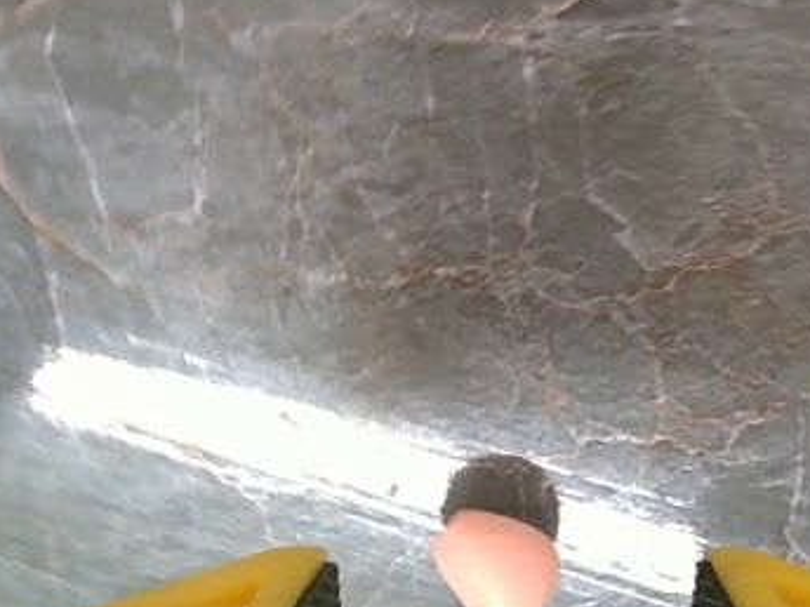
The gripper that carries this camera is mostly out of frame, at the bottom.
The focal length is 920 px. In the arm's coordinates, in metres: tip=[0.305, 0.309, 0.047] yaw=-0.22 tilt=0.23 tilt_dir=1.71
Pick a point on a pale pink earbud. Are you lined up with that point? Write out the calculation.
Pale pink earbud: pixel (500, 568)
Where the gripper would land: (534, 458)
Offset right in the image ≈ -0.004 m
Offset up in the image ≈ -0.011 m
Image right, in the arm's axes = (cos(yaw), sin(yaw)) = (cos(-0.22), sin(-0.22)) = (0.976, -0.218)
Image up, in the arm's axes = (-sin(yaw), cos(yaw)) = (0.218, 0.976)
Move = offset right * image right + offset up * image up = -0.004 * (0.976, -0.218) + (-0.011) * (0.218, 0.976) = (-0.006, -0.010) m
New position = tip + move = (0.305, 0.309) + (-0.006, -0.010) = (0.299, 0.299) m
Distance to move = sqrt((-0.006)^2 + (-0.010)^2) = 0.012 m
Lined up (within 0.02 m)? 0.012 < 0.02, so yes
